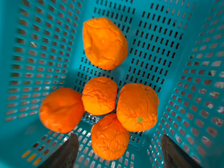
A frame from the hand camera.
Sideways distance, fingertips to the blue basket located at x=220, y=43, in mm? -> 115 millimeters right
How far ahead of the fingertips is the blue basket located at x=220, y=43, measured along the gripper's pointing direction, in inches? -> 2.1 inches
